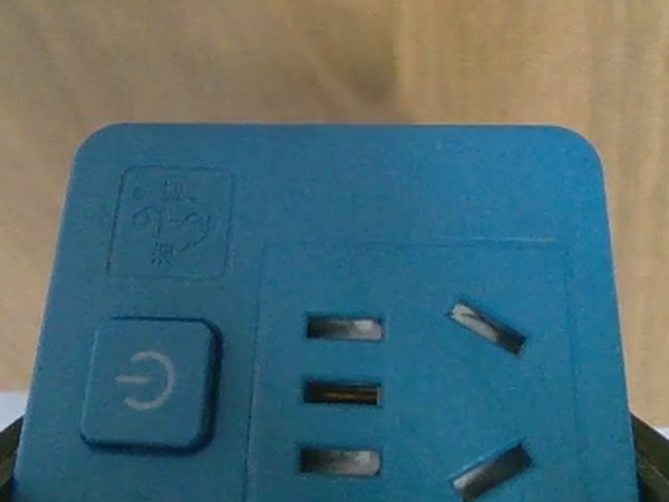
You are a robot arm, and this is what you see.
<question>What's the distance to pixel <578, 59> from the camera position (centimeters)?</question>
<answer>12.1 centimetres</answer>
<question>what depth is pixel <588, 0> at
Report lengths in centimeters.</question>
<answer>11.2 centimetres</answer>
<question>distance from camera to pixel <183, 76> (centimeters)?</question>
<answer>13.8 centimetres</answer>
